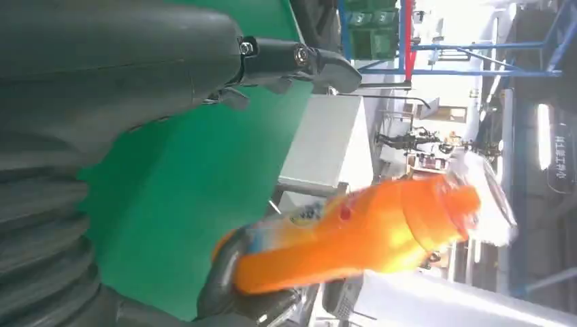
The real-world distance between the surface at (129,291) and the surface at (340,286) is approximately 106.7cm.
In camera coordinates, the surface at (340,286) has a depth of 127.7cm.
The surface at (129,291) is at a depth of 36.9cm.
